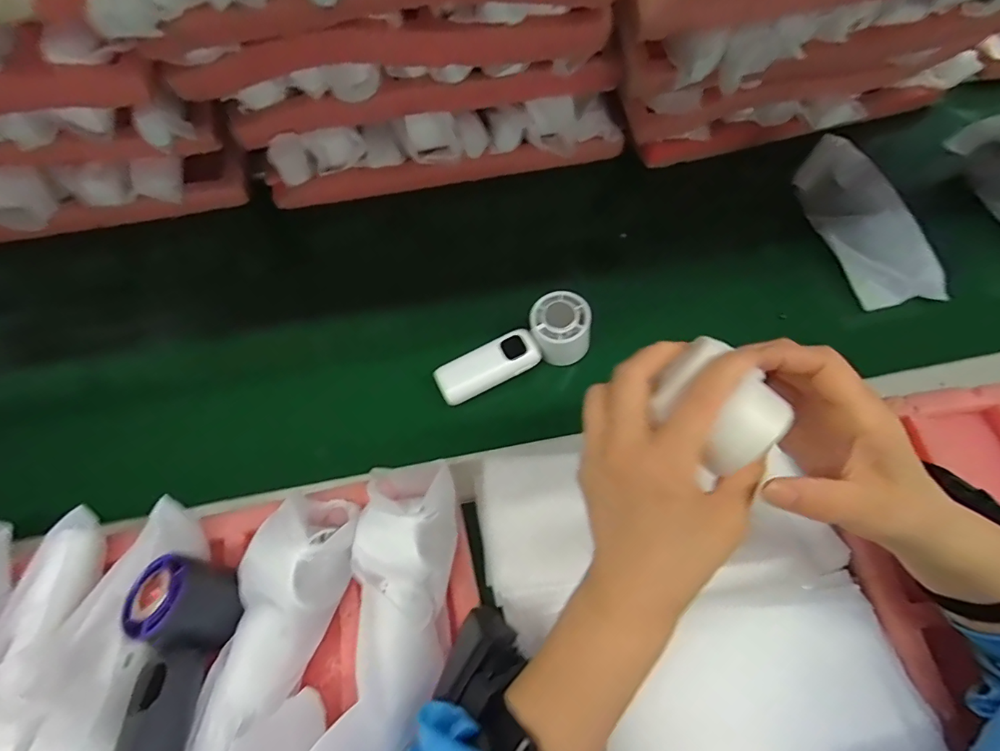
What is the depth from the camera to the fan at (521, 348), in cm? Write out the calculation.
Edge pixels: (432, 374), (591, 318)
Real span across the line of sight ≈ 16.2 cm
Span in pixels = √((591 - 432)² + (374 - 318)²) = 169 px
Focal length ≈ 480 px
Distance from the camera = focal length · real span / span in pixels = 480 · 16.2 / 169 = 46.0 cm
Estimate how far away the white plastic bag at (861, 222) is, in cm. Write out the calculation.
Edge pixels: (829, 133), (933, 300)
Real span across the line of sight ≈ 21.0 cm
Span in pixels = √((933 - 829)² + (300 - 133)²) = 197 px
Distance from the camera = focal length · real span / span in pixels = 480 · 21.0 / 197 = 51.2 cm
